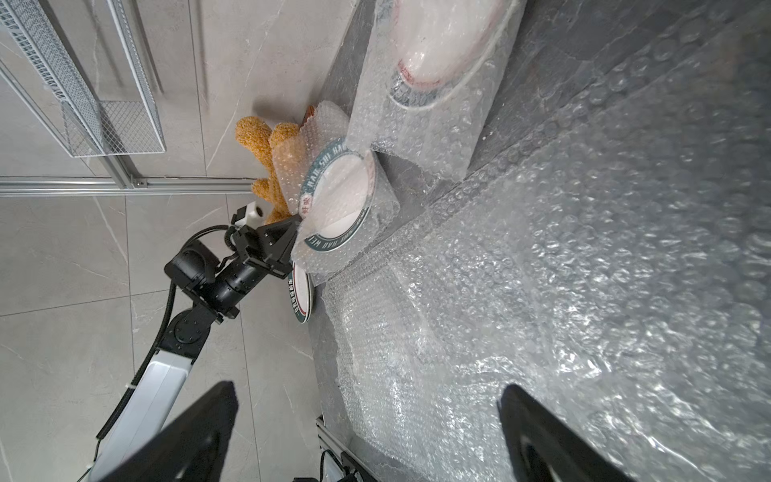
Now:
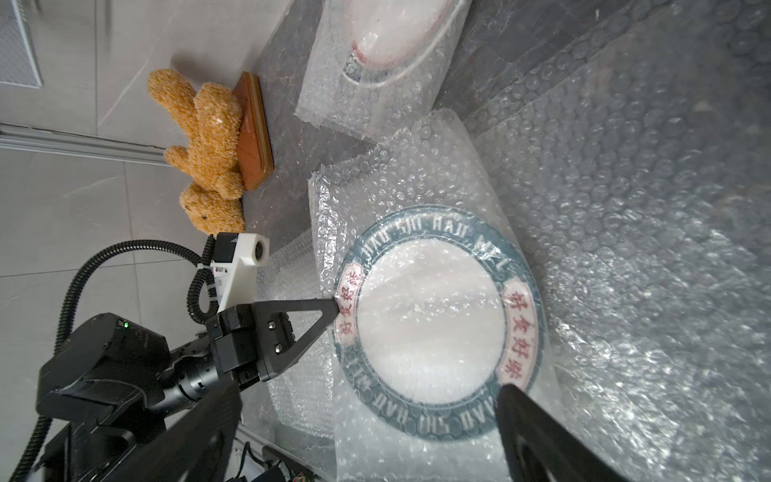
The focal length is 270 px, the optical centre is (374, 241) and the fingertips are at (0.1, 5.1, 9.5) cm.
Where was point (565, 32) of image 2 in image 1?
[664, 10]
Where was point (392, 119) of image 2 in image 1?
[440, 145]
